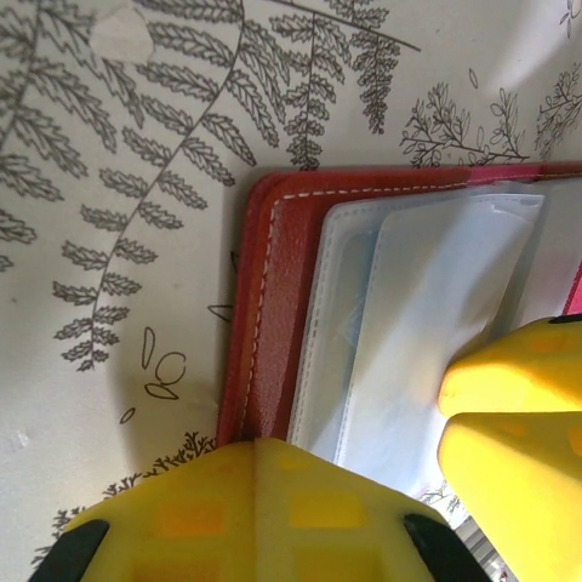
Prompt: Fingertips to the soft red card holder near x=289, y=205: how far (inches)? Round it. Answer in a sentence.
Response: The Euclidean distance from the gripper fingertips to the soft red card holder near x=289, y=205 is 2 inches.

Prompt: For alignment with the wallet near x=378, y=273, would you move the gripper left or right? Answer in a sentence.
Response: The wallet near x=378, y=273 is positioned to the gripper's right.

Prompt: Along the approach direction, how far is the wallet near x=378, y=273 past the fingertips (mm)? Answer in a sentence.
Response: Only counting the approach direction, the wallet near x=378, y=273 is forward of the fingertip plane by 17 millimetres.

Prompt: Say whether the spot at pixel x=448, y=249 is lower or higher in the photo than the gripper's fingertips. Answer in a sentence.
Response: In the photo, the spot at pixel x=448, y=249 appears higher than the gripper's fingertips.

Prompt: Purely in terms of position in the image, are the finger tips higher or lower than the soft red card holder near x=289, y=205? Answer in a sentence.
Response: The finger tips are lower in the image.

